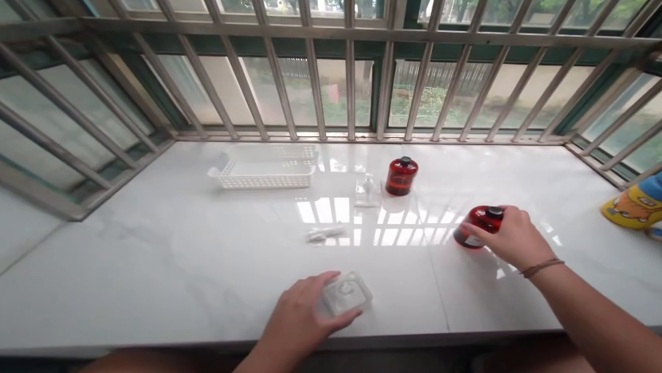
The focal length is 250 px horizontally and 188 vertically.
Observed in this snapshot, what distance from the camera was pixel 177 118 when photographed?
3.048 feet

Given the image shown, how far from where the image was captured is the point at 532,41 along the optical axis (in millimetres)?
478

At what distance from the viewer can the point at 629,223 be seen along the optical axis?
1.625 feet

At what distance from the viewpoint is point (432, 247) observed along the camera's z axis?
1.733 ft

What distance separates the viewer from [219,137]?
0.911 m

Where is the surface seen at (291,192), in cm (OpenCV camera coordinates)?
(-10.0, 2.0, 70.2)

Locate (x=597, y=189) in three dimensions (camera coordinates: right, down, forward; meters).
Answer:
(0.888, 0.021, 0.686)

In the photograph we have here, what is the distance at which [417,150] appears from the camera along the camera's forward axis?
836mm

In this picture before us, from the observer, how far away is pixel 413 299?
1.481 ft

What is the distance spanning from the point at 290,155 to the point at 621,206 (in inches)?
34.20

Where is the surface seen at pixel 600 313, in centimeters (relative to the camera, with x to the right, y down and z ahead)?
(33.3, 20.9, 27.3)

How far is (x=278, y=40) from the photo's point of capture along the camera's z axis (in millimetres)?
703

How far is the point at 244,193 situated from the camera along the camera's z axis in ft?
2.365
